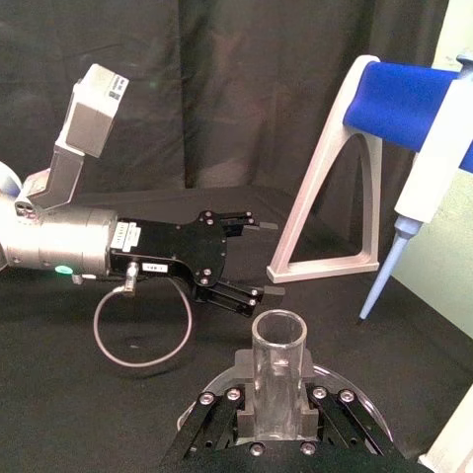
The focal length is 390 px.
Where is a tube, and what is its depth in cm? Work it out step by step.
Location: (279, 330)
Edge pixels: (254, 374), (301, 374)
Size in the image = 301 − 254 = 47 px
True size ≈ 1.6 cm
Depth = focal length × true size / size in the image = 390 × 1.6 / 47 = 13.3 cm
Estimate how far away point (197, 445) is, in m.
0.115
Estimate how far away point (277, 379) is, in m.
0.128
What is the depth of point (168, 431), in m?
0.305
